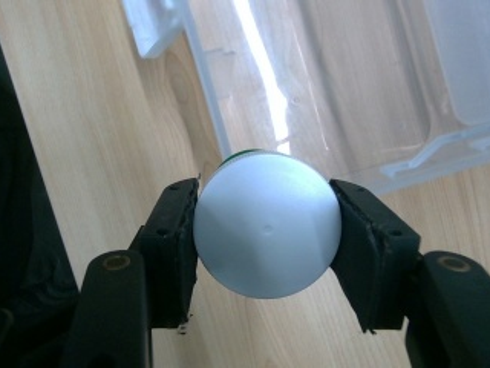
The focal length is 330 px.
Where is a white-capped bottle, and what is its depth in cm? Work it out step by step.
Pixel: (265, 223)
Opposite edges: (267, 152), (267, 298)
Size in the image = 298 - 152 = 146 px
Physical size: about 3.9 cm
Depth = focal length * physical size / size in the image = 330 * 3.9 / 146 = 8.8 cm
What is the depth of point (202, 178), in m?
0.281
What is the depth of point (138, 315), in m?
0.056
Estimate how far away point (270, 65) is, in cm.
28.0
